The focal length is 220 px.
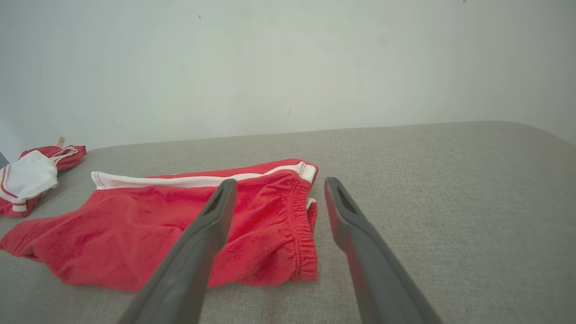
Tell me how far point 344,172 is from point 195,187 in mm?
186

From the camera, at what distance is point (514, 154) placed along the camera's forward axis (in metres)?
0.289

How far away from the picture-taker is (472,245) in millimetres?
184

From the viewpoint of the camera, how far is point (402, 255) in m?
0.184

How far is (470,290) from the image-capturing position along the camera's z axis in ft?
0.514

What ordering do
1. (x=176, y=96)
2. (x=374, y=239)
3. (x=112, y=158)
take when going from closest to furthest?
(x=374, y=239)
(x=112, y=158)
(x=176, y=96)

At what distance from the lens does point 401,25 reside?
0.464 m

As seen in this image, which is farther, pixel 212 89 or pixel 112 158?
pixel 212 89

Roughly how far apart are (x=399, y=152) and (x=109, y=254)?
36.2 centimetres

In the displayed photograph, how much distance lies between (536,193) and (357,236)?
277 mm

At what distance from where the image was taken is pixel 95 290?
0.198 metres

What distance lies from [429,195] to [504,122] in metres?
0.338

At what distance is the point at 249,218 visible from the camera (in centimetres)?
18.4

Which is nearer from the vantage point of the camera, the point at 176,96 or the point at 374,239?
the point at 374,239

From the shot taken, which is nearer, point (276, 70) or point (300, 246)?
point (300, 246)

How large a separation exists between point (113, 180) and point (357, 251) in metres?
0.336

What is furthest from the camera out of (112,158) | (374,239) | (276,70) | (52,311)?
(276,70)

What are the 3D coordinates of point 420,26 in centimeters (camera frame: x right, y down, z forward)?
(28.0, -32.7, 45.9)

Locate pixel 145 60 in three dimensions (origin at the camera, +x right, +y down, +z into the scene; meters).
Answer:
(-0.395, -0.323, 0.585)

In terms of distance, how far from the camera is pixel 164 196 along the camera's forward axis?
0.263 metres

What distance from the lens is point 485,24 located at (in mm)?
437

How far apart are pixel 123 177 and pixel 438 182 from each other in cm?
39.4

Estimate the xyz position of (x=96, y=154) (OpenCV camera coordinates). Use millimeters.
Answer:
(-461, -57, 507)
